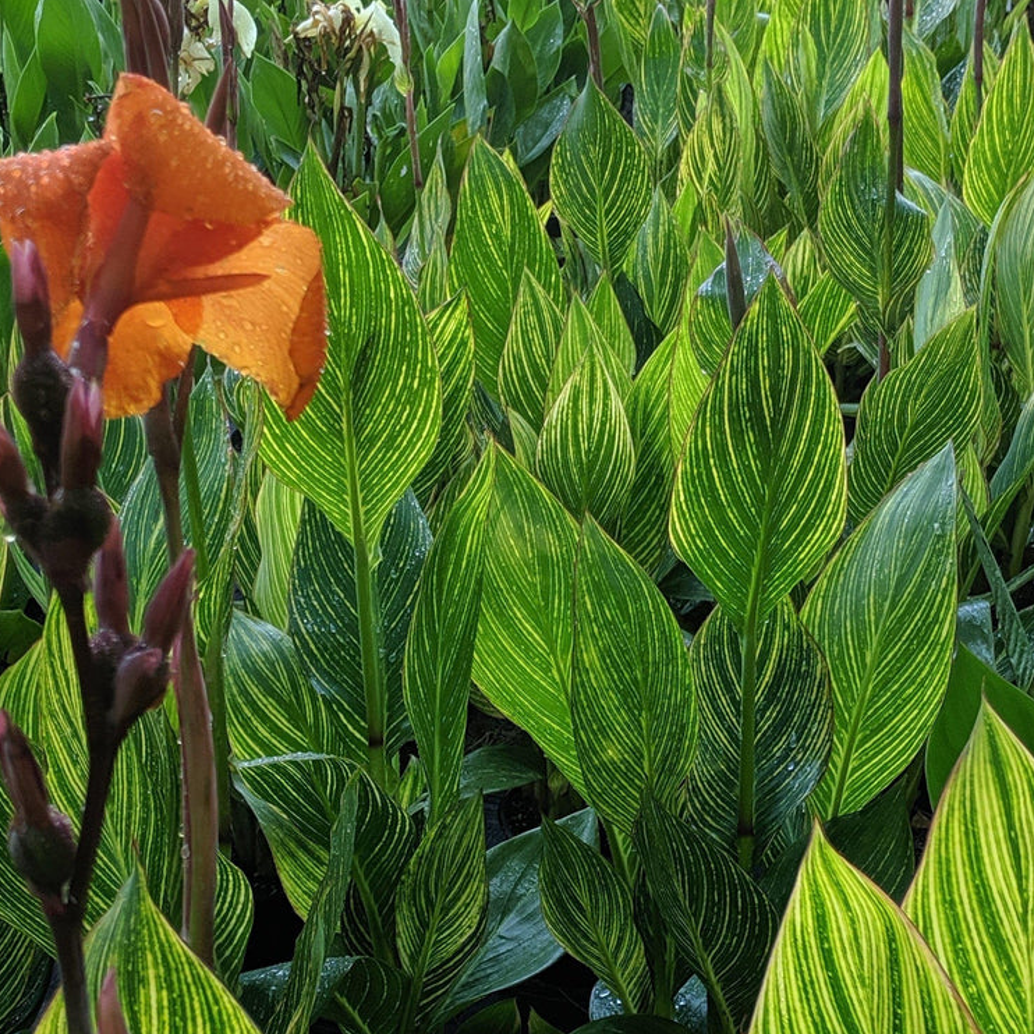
[request] Compute the real length of the orange canna flower at (167, 252). Use inches. Just the number.
[reply] 4.6
[request] What distance separates the flower petal at (271, 314) from the camera? Use inches. Just the number.
[reply] 34.5
[request] What distance is the orange canna flower at (167, 252) from the camera at? Use inches. Just the number.
[reply] 31.5
